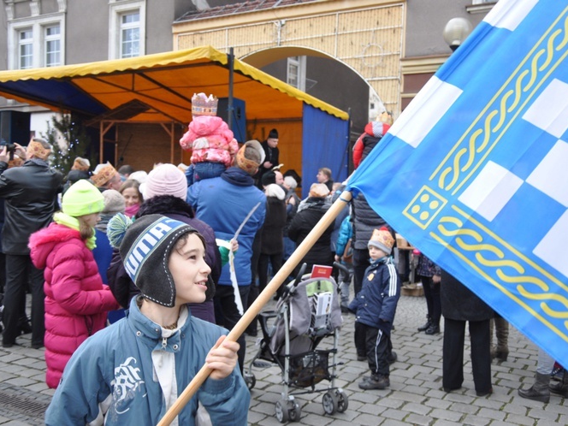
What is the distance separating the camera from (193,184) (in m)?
4.90

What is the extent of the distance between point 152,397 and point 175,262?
0.47 metres

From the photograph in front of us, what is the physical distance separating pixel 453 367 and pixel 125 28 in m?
17.7

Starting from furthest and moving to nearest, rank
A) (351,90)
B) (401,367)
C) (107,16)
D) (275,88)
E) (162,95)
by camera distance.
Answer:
(351,90) → (107,16) → (162,95) → (275,88) → (401,367)

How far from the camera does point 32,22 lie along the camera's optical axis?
21.0 m

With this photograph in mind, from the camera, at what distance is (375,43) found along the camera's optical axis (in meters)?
14.4

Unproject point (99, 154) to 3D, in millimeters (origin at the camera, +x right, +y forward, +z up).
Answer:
(-4665, 14421, 1483)

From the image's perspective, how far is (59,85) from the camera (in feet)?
38.0

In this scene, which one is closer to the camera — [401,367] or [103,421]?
[103,421]

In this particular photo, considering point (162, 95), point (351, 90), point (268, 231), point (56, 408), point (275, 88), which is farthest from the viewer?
point (351, 90)

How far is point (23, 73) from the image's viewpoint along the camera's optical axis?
385 inches

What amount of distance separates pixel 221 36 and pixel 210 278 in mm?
15765

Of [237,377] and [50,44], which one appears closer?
[237,377]

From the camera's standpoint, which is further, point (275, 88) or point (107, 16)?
point (107, 16)

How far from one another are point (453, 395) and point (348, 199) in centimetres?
377

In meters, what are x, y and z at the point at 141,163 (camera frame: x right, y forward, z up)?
(-4.01, 16.04, 1.38)

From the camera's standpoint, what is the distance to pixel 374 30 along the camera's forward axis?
47.1 feet

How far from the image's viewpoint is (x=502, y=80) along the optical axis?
1947 millimetres

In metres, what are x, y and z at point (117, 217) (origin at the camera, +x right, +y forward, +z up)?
(-0.94, 3.21, -0.03)

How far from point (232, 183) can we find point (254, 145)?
1.28 ft

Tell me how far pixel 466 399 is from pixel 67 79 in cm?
892

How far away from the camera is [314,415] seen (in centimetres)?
459

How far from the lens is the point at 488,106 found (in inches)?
77.1
